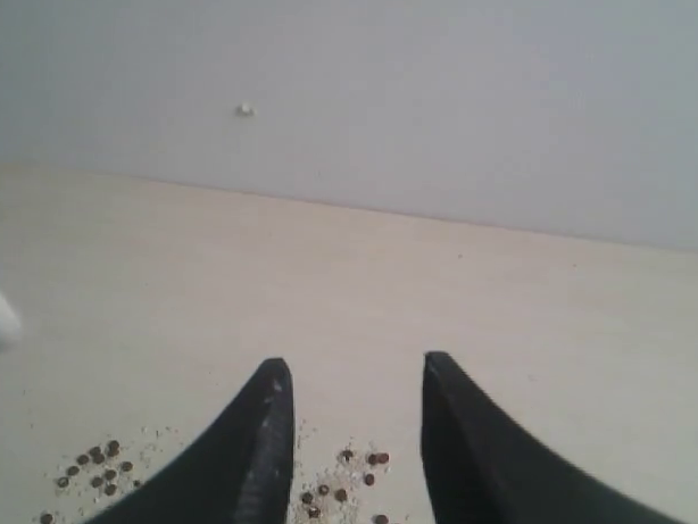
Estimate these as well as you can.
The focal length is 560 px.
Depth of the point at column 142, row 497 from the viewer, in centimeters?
Depth: 7.5 centimeters.

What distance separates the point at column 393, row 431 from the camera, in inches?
The depth is 18.0 inches.

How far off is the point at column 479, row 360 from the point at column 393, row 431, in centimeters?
The distance is about 10.3 centimeters.

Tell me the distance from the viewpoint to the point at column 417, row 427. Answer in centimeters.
I'd estimate 45.7 centimeters.

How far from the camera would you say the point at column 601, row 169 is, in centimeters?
It's roughly 55.4 centimeters from the lens.

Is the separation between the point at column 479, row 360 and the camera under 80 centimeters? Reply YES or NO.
YES

